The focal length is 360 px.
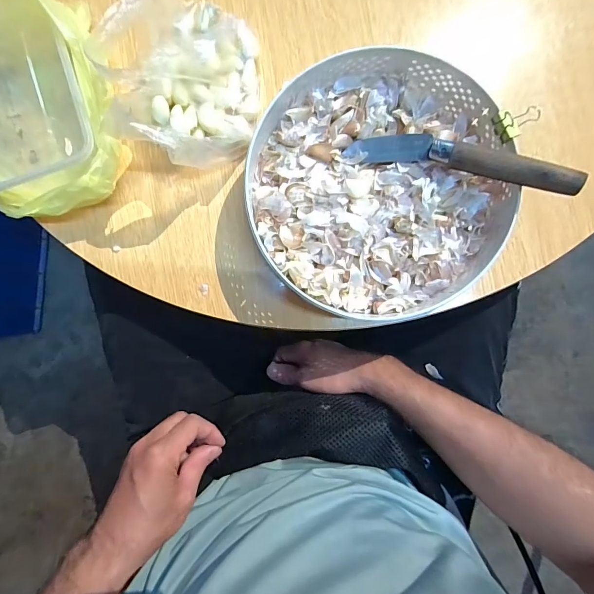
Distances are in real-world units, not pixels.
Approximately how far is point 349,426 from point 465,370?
0.514ft

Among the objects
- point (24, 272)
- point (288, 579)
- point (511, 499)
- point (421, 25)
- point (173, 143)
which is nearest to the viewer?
point (288, 579)

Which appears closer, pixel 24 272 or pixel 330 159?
pixel 330 159

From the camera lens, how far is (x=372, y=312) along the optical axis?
33.8 centimetres

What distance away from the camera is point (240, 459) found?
0.389m

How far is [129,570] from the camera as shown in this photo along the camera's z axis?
0.292 m

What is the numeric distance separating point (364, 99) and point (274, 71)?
10.7 cm

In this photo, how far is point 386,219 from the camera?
0.331 m

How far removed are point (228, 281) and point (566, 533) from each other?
354 millimetres

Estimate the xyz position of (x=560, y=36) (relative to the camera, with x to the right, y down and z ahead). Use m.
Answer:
(0.270, -0.269, 0.376)

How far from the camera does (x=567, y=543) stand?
29.9cm

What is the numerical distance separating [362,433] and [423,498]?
0.076 meters

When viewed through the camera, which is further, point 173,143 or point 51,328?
point 51,328

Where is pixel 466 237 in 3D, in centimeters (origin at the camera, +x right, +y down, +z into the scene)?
(15.3, -5.4, 33.2)

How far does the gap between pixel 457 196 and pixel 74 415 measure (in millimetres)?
969

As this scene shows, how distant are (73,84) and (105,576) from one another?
16.32 inches

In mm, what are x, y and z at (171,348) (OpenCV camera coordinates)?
(-153, 62, 425)

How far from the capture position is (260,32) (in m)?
0.370

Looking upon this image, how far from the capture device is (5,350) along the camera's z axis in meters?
0.876

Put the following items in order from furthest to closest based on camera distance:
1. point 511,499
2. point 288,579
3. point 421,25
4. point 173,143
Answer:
point 421,25 → point 511,499 → point 173,143 → point 288,579

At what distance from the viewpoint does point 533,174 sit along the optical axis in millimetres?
283

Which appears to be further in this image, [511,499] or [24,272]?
[24,272]

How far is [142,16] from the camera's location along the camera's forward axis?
28.5cm
